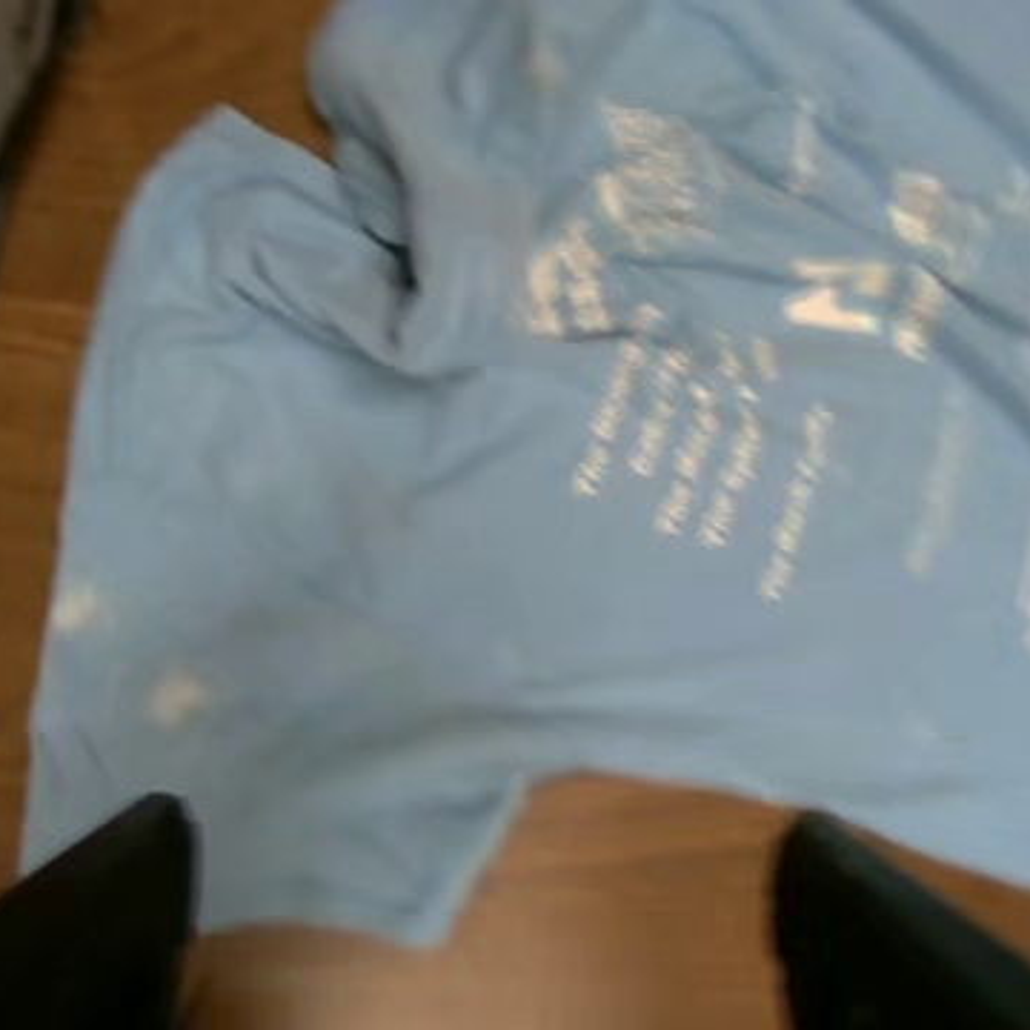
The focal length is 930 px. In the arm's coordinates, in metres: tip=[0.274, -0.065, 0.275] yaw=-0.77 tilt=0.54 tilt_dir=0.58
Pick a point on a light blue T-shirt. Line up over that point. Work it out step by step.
Light blue T-shirt: pixel (756, 427)
Where the gripper would land: (395, 650)
Error right in the image ≈ 0.152 m
Error up in the image ≈ 0.095 m
Image right, in the arm's axes = (cos(yaw), sin(yaw)) = (cos(-0.77), sin(-0.77)) = (0.718, -0.696)
Image up, in the arm's axes = (-sin(yaw), cos(yaw)) = (0.696, 0.718)
Move = error right * image right + error up * image up = 0.152 * (0.718, -0.696) + 0.095 * (0.696, 0.718) = (0.175, -0.038) m
Target = tip + move = (0.274, -0.065) + (0.175, -0.038) = (0.449, -0.103) m
Length of the move = sqrt(0.175^2 + (-0.038)^2) = 0.179 m
Lined up to begin with (within 0.02 m)? 0.179 >= 0.02, so no
